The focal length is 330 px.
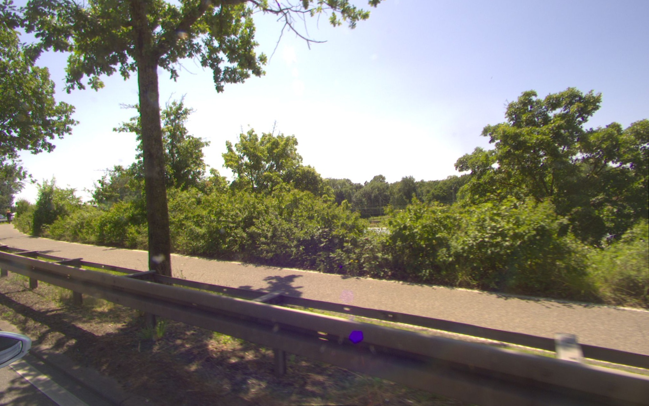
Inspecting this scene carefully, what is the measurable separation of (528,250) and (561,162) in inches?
217

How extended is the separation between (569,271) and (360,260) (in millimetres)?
3311

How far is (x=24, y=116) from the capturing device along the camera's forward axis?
39.6 feet

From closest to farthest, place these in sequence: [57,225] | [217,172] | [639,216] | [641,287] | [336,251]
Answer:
1. [641,287]
2. [336,251]
3. [639,216]
4. [217,172]
5. [57,225]

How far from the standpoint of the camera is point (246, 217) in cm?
837

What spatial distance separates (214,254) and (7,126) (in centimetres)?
965

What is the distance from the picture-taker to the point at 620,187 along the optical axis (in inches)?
336

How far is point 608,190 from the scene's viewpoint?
28.0ft

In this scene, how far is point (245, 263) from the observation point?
783 centimetres

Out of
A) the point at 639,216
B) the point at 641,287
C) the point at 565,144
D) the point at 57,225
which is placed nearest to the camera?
the point at 641,287

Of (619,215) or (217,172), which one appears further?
(217,172)

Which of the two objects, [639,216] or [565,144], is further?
[565,144]

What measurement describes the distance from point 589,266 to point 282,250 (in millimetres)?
5451

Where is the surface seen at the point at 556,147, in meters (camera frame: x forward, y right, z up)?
(9.53, 6.64, 1.72)

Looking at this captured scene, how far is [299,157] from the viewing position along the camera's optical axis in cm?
1224

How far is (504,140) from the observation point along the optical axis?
9.56 m

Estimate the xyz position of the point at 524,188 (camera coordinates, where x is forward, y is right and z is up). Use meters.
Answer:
(10.91, 6.57, 0.64)

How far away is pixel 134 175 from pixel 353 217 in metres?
11.6

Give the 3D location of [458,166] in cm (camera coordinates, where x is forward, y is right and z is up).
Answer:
(1172, 470, 145)

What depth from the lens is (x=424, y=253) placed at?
6.07 metres

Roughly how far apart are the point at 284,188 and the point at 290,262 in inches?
158

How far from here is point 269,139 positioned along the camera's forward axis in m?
12.5
